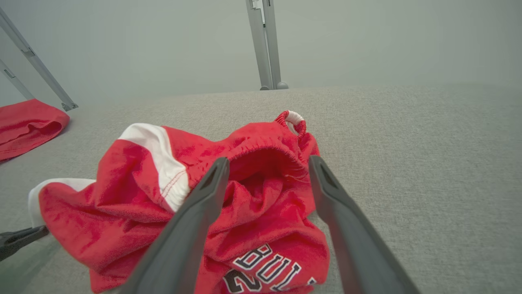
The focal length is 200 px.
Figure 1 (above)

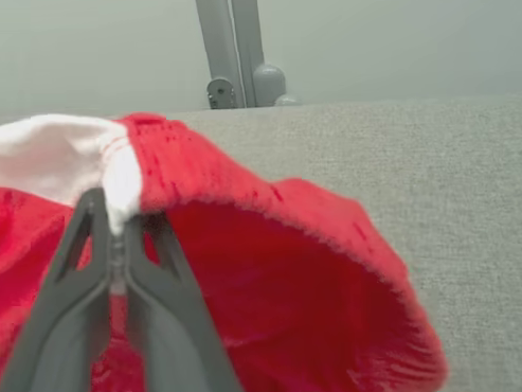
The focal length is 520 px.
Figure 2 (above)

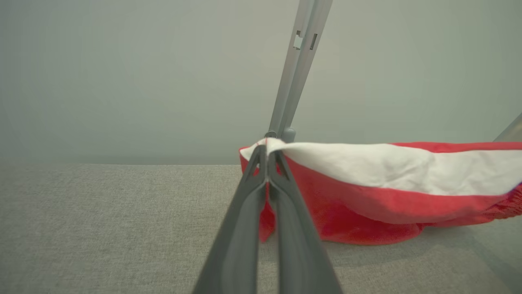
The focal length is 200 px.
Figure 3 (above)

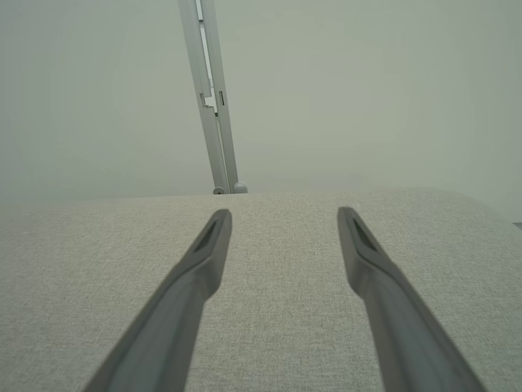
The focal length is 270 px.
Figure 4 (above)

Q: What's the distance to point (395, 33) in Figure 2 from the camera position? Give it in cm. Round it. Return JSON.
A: {"estimate_cm": 66}
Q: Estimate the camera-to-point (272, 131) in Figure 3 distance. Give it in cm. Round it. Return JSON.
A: {"estimate_cm": 58}
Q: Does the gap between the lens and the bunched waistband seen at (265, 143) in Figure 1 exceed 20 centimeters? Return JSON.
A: {"estimate": false}
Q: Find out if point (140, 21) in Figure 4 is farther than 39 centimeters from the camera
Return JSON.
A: {"estimate": true}
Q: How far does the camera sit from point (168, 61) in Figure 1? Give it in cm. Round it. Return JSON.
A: {"estimate_cm": 72}
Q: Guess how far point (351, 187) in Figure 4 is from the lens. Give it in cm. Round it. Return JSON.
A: {"estimate_cm": 78}
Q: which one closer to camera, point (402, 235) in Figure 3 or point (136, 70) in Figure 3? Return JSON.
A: {"estimate": "point (402, 235) in Figure 3"}
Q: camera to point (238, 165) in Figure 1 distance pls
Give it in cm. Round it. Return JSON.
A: {"estimate_cm": 14}
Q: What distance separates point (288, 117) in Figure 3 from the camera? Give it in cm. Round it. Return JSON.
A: {"estimate_cm": 57}
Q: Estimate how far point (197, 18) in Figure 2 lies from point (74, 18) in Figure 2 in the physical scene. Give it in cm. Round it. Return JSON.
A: {"estimate_cm": 17}
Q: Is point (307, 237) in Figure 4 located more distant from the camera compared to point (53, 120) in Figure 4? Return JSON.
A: {"estimate": false}
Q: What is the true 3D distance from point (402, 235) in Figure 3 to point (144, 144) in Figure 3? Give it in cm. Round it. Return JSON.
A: {"estimate_cm": 57}
